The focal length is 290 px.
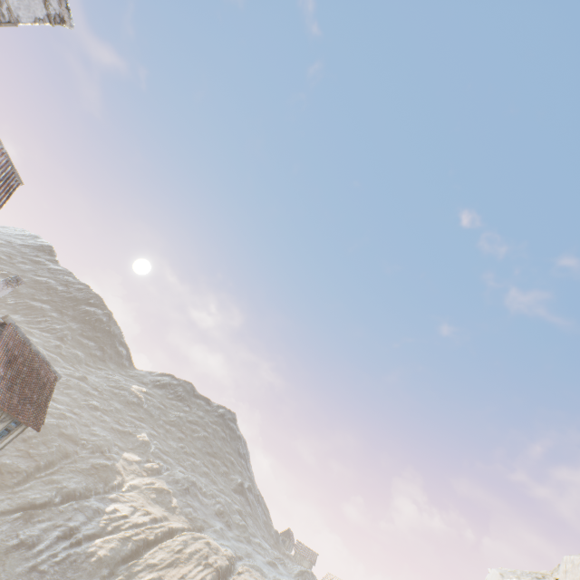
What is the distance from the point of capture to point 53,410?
5084cm

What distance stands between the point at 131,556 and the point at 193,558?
26.8ft

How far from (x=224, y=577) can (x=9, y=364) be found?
4274 centimetres

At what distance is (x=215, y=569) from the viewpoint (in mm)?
38625

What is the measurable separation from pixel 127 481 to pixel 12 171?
178ft

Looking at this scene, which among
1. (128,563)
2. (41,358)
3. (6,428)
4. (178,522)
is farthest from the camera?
(178,522)

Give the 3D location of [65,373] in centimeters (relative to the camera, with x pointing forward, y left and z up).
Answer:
(7088, 5482, -2049)

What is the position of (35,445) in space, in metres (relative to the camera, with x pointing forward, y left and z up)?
(40.88, 35.83, -21.91)

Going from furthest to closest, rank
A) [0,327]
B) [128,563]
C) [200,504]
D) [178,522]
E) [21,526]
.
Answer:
[200,504]
[178,522]
[128,563]
[21,526]
[0,327]

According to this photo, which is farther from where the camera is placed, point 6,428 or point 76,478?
point 76,478

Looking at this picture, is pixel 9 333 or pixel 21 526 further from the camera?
pixel 21 526

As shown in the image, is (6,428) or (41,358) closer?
(6,428)

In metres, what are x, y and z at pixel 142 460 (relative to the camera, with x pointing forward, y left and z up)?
(59.06, 29.99, -34.79)

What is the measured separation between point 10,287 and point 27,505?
3092cm

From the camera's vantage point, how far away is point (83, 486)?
132ft

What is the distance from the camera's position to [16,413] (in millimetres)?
16672

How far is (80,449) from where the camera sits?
47594mm

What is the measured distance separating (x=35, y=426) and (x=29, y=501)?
80.0ft

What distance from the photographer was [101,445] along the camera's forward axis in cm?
5275

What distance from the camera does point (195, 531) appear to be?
48219mm

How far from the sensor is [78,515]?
35.0m

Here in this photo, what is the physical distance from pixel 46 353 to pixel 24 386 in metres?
73.7

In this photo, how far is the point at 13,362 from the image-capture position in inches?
639
